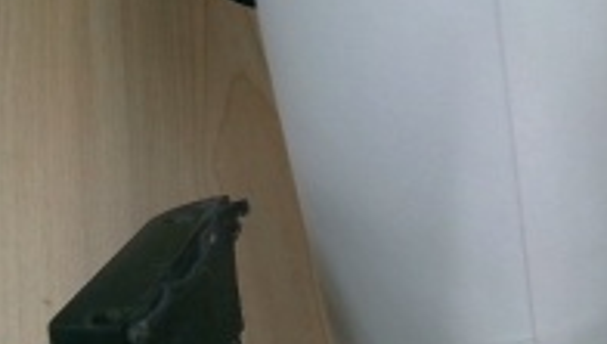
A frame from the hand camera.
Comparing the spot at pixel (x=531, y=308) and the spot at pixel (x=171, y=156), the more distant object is the spot at pixel (x=171, y=156).
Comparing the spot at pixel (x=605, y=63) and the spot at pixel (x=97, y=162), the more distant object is the spot at pixel (x=97, y=162).
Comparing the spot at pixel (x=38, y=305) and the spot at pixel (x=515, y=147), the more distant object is the spot at pixel (x=38, y=305).
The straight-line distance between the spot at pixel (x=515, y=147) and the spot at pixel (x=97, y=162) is 6.6 inches.
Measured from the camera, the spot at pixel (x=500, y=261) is 2.7 inches away.
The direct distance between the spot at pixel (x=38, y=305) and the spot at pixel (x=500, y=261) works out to 6.2 inches.
